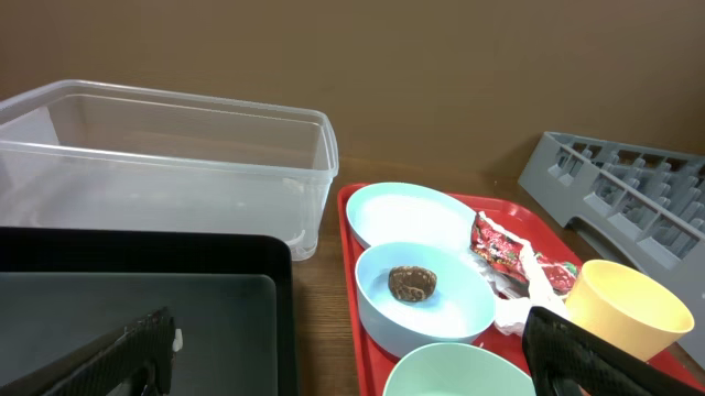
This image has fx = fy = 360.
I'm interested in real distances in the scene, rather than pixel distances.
The Euclidean distance from the spot at pixel (640, 341) to the spot at pixel (340, 85) measures 18.8 inches.
The 3D distance between the spot at pixel (334, 308) and the spot at pixel (223, 75) comes to 15.8 inches.
The spot at pixel (91, 20) appears at a camera distance of 19.1 inches.
The depth at the spot at pixel (340, 85) is 22.2 inches.
Looking through the camera, the spot at pixel (223, 75) is about 21.3 inches away.
